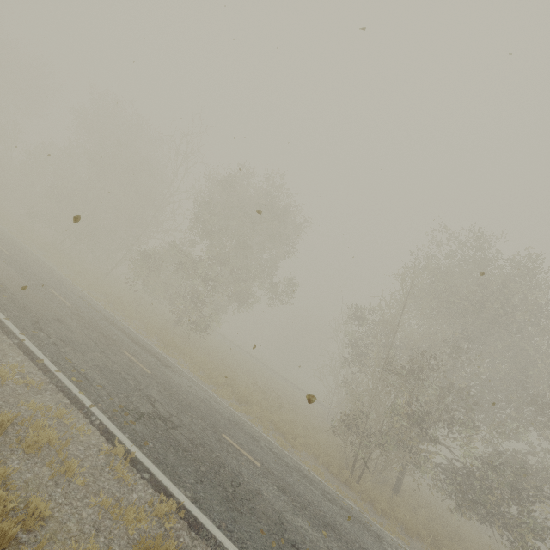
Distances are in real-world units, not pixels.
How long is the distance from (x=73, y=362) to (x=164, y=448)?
3.60m

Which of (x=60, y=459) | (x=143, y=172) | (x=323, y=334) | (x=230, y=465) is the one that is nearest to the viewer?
(x=60, y=459)

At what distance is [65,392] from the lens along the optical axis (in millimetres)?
6363

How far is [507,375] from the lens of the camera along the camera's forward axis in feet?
52.1

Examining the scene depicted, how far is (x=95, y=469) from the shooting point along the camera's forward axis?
4965 millimetres

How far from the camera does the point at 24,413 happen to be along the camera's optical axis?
516cm

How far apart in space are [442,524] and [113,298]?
25531 mm

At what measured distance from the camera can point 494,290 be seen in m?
15.4

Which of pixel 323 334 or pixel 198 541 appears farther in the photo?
pixel 323 334

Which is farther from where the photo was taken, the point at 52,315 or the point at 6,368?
the point at 52,315

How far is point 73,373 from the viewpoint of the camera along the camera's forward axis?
23.4 ft

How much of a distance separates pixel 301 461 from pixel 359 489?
3748 mm

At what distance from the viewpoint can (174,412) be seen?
27.5ft

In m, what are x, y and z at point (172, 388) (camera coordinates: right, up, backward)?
(-3.77, -4.15, -10.10)

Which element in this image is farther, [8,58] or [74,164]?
[8,58]

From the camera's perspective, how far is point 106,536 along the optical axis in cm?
397

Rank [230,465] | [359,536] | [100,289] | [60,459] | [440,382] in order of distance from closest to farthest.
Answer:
[60,459] < [230,465] < [359,536] < [440,382] < [100,289]

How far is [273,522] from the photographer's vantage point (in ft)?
20.7

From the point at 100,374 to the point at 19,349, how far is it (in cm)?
197

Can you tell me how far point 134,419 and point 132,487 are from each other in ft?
6.41

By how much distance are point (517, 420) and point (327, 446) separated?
10.8 meters

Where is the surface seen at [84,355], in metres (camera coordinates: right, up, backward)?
(-5.78, -2.44, -8.34)
